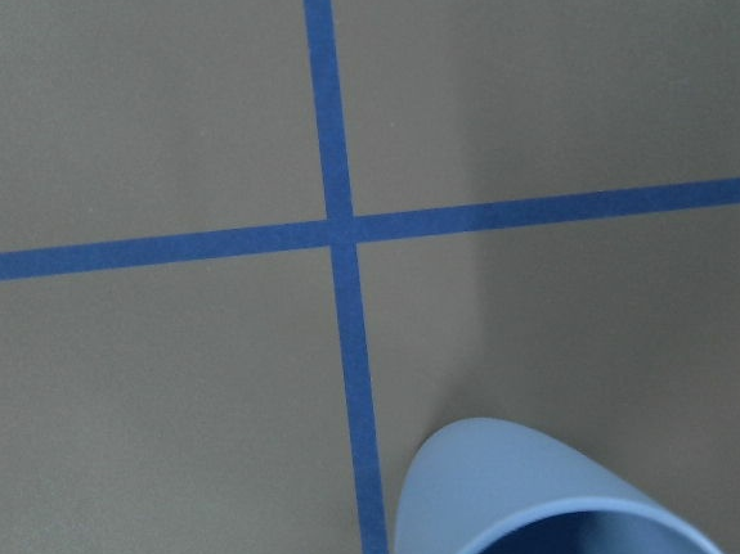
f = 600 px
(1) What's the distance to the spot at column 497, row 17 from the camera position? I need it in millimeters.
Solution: 222 millimeters from the camera.
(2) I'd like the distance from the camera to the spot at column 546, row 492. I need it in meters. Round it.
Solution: Depth: 0.15 meters.
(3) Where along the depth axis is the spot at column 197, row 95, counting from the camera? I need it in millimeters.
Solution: Maybe 220 millimeters.
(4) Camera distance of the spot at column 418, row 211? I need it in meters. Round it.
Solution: 0.23 meters from the camera.
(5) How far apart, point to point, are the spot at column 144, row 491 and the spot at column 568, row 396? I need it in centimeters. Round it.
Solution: 17 centimeters
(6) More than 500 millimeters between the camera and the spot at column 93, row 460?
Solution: no
